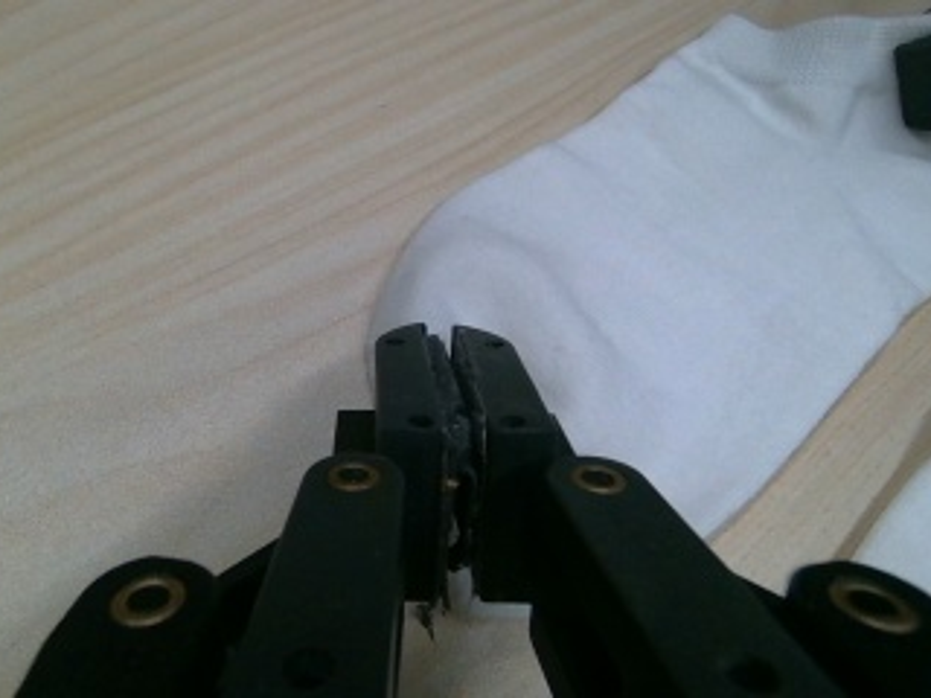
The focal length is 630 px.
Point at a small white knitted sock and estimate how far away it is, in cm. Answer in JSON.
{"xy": [702, 254], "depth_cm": 13.9}
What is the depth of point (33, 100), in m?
0.138
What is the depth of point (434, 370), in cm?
9.0
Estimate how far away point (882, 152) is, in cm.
16.1
